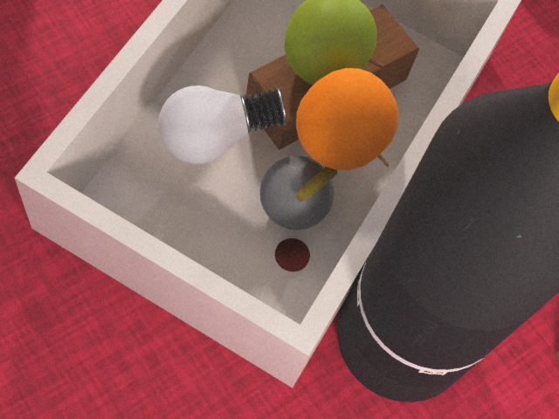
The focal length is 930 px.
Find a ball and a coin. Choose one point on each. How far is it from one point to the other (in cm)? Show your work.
Ball: pixel (286, 188), depth ≈ 58.7 cm
Coin: pixel (292, 255), depth ≈ 61.6 cm
Offset in the image plane ≈ 4.4 cm
Depth offset = 61.6 - 58.7 = 2.9 cm
Distance = √(offset in the image plane² + depth offset²) = √(4.4² + 2.9²) = 5.3 cm
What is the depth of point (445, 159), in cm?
38.4
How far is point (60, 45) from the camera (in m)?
0.669
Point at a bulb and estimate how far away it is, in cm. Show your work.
Position in the image: (214, 120)
Edges: (222, 92), (222, 154)
Apparent size = 154 - 92 = 62 px
True size ≈ 4.0 cm
Distance from the camera = focal length · true size / apparent size = 930 · 4.0 / 62 = 60.0 cm
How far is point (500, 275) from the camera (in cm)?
38.4
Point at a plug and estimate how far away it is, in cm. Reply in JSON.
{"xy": [315, 183], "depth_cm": 57.9}
